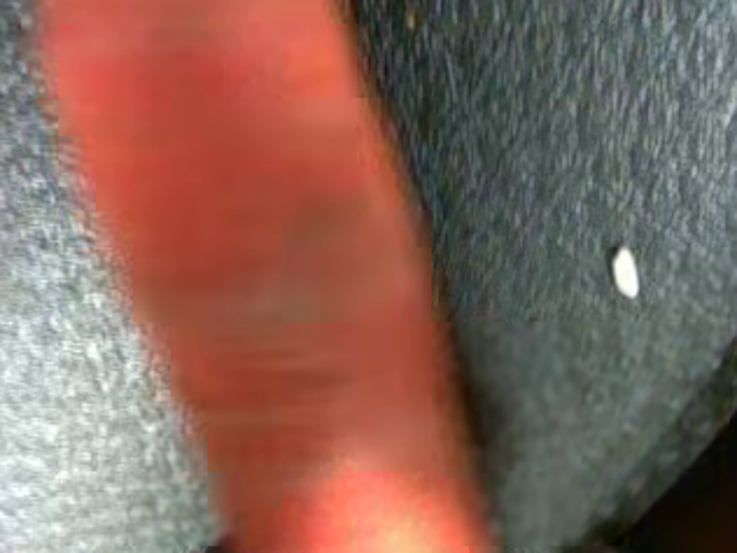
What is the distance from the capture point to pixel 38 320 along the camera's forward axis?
8.3cm

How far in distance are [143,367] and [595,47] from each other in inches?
2.28

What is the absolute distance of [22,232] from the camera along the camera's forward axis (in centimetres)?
7.5

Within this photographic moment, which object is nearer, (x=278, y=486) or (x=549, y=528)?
(x=278, y=486)

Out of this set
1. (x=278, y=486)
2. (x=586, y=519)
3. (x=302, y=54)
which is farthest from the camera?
(x=586, y=519)

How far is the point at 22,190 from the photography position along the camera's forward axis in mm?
72

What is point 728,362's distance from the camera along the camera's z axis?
91 millimetres

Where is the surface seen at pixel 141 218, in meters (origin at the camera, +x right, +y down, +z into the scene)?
(-0.021, -0.005, 0.072)

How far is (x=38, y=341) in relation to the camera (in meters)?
0.09

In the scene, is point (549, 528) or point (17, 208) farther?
point (549, 528)

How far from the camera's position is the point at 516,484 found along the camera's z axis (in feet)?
0.34

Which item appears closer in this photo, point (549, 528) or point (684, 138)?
point (684, 138)

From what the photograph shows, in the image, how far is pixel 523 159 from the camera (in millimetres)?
73

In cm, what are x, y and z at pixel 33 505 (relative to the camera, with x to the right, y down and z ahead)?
(-4.4, 3.0, 10.3)

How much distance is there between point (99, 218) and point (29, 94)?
1.3 centimetres

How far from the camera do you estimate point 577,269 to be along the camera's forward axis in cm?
8.1

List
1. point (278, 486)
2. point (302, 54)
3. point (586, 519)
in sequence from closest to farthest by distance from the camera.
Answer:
point (302, 54) < point (278, 486) < point (586, 519)

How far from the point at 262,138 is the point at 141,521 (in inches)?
2.51

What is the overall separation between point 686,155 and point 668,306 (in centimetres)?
2.0

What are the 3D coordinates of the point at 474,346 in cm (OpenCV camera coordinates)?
(1.2, 0.8, 8.7)

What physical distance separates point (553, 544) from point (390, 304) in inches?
2.37

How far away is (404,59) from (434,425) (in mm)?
42

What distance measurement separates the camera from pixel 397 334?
7.9 centimetres
